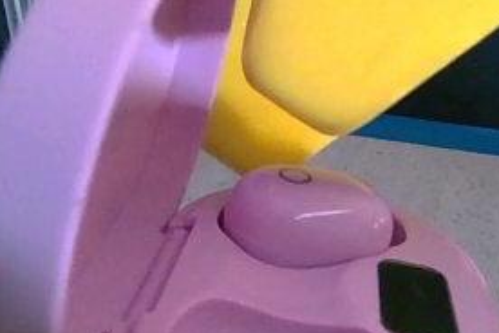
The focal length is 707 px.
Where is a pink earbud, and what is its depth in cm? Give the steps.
Pixel: (304, 214)
Edges: (221, 217), (393, 217)
Size in pixels = 393 − 221 = 172 px
Physical size ≈ 2.1 cm
Depth = focal length × physical size ÷ size in pixels = 707 × 2.1 ÷ 172 = 8.6 cm
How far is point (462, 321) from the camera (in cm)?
7.3
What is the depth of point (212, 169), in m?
0.635
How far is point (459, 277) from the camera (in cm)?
8.2
